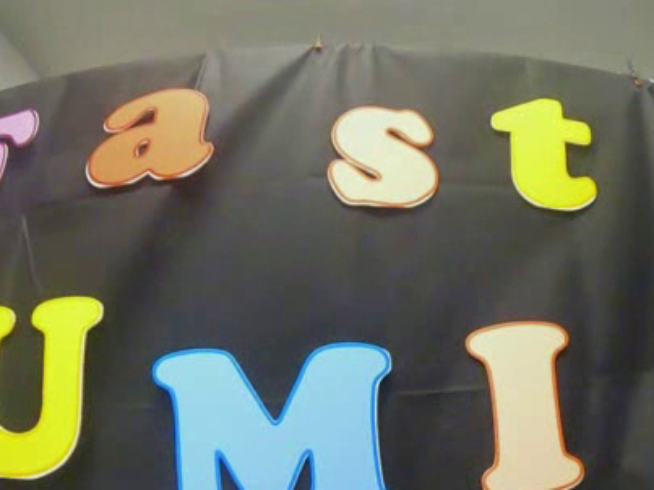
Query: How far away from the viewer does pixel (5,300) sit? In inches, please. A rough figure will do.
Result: I'd estimate 30 in.
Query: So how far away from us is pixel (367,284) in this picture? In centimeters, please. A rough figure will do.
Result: 81 cm, roughly.
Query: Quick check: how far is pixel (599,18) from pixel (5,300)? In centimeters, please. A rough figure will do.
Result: My estimate is 169 cm.
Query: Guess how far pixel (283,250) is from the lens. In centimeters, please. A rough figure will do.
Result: Its depth is about 82 cm.
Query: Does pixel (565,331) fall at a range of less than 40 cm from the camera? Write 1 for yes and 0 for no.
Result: 0
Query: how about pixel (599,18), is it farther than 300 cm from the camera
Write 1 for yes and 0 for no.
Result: 0
